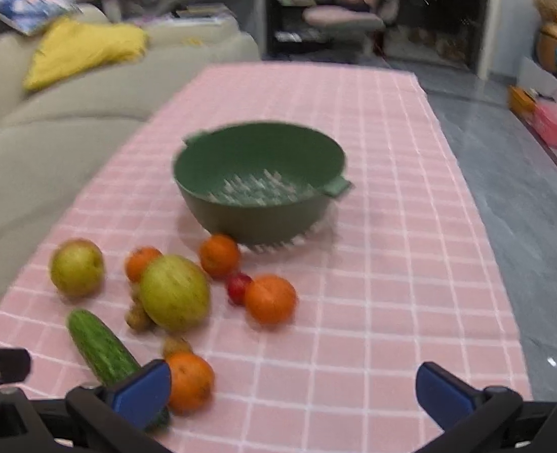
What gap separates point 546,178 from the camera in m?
1.386

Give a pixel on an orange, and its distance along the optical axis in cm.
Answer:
[191, 381], 27.5 cm

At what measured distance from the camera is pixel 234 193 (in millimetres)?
499

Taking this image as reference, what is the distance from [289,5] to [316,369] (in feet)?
9.271

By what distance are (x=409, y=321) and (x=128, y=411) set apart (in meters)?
0.318

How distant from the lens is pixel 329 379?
309 mm

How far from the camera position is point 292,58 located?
8.031ft

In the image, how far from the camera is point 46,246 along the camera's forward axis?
0.468m

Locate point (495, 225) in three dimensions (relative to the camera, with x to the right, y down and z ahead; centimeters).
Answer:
(73.5, -2.3, 113.5)

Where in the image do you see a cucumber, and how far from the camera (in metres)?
[102,348], 0.294 metres

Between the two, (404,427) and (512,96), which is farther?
(512,96)

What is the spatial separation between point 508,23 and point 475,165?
1780mm

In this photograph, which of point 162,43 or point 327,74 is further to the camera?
point 162,43

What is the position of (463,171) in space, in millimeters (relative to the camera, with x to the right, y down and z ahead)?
(742, -243, 1400)

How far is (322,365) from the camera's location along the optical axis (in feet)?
1.051

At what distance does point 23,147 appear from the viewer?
2.461 ft

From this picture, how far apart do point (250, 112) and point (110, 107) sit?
1.318 ft

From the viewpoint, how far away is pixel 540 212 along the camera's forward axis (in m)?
1.189

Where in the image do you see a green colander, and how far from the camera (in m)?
[259, 182], 0.514 m

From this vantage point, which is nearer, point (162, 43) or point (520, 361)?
point (520, 361)
